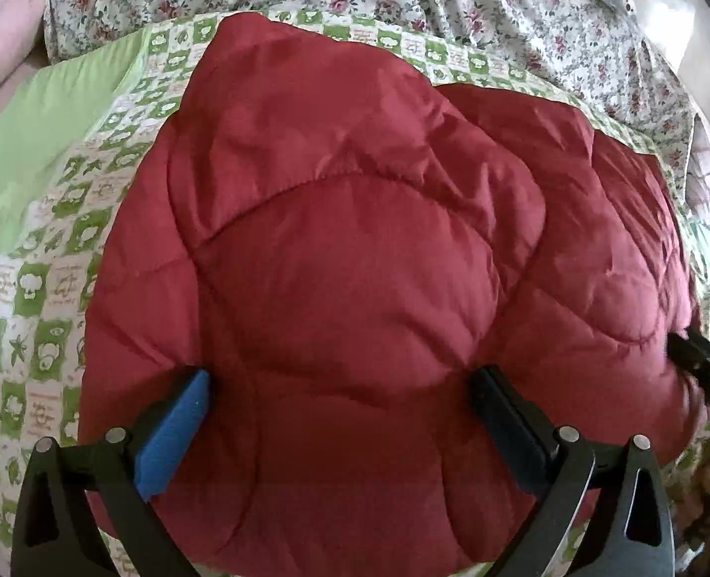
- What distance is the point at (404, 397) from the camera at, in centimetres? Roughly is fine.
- 9 cm, roughly.
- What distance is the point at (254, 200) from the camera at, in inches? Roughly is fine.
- Close to 4 in.
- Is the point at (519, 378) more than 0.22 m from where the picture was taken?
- Nope.
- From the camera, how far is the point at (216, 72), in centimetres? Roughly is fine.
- Somewhere near 12 cm.
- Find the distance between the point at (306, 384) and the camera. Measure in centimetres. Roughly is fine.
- Close to 9 cm.
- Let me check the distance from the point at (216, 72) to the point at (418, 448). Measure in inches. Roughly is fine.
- About 7 in, straight-line.
